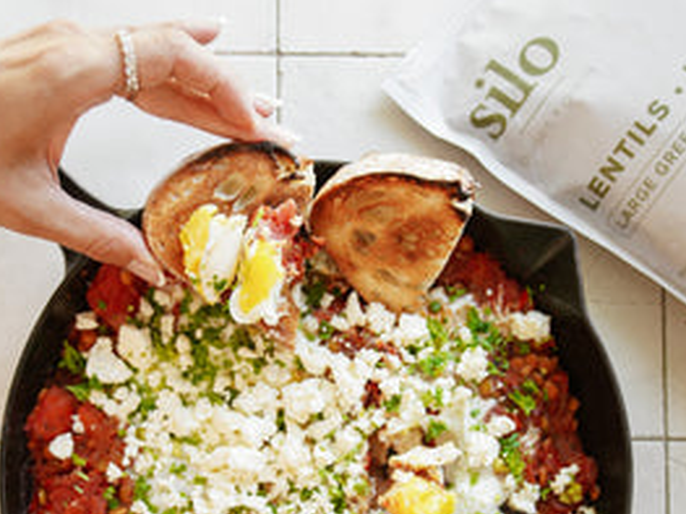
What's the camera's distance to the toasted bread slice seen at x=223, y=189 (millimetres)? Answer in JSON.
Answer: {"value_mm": 770}
